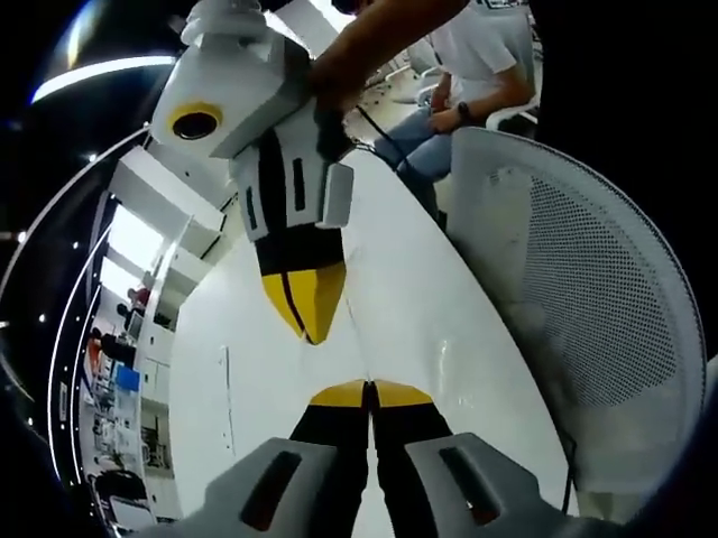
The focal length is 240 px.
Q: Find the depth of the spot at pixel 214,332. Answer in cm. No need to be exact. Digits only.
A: 62
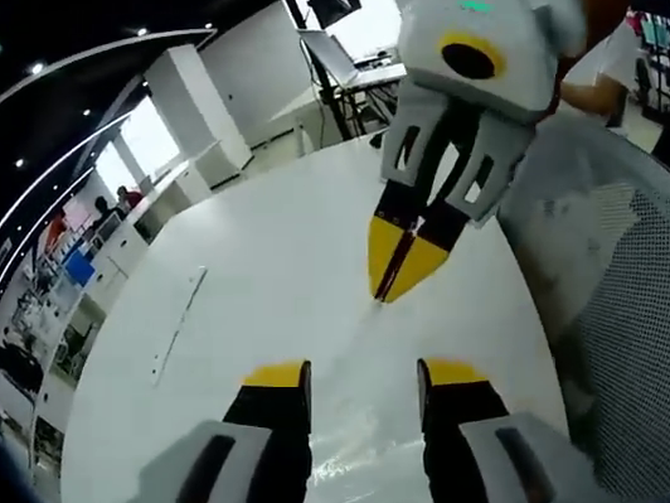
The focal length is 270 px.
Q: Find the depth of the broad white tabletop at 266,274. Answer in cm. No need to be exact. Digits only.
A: 46
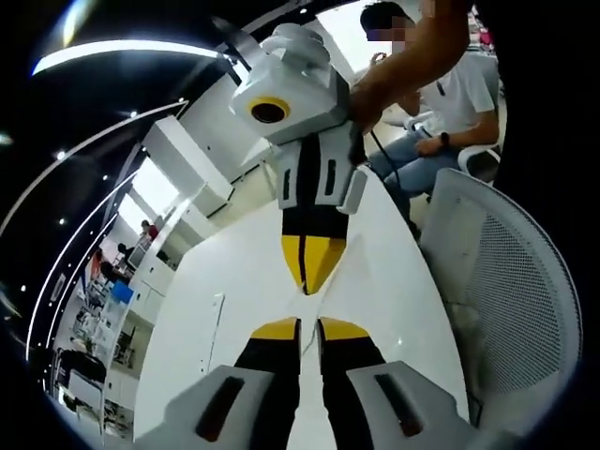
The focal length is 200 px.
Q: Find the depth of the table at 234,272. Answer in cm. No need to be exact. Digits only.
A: 66
